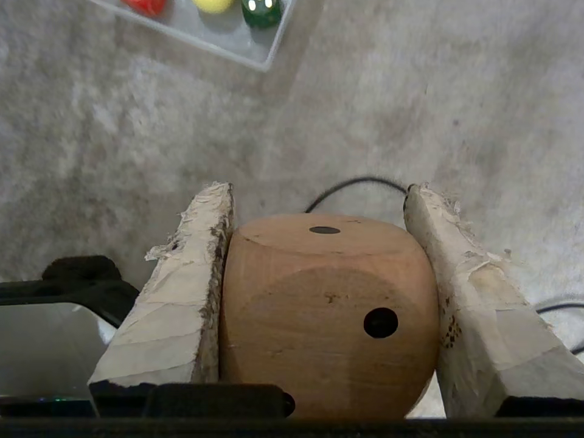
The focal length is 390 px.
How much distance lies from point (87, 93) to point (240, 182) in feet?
0.871

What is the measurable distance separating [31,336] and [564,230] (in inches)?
26.74

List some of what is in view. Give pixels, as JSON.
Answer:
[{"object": "tan dice", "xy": [323, 304]}]

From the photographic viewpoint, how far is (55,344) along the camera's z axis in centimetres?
35.4

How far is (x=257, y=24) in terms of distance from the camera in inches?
20.93

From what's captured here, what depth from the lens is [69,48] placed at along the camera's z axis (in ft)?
1.876

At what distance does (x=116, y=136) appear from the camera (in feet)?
1.909

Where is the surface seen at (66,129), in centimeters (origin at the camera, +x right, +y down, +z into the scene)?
(-34.3, -13.6, 58.5)

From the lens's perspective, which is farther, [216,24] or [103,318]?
[216,24]

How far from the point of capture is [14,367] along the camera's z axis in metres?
0.359

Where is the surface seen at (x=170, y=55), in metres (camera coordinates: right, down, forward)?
(-0.178, -0.239, 0.566)

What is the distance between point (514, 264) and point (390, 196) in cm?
20.9

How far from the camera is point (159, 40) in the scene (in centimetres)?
56.5

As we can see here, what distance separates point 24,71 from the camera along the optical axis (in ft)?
1.898

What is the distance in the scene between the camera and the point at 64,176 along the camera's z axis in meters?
0.592

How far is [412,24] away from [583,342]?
540 mm

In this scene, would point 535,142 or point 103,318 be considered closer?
point 103,318
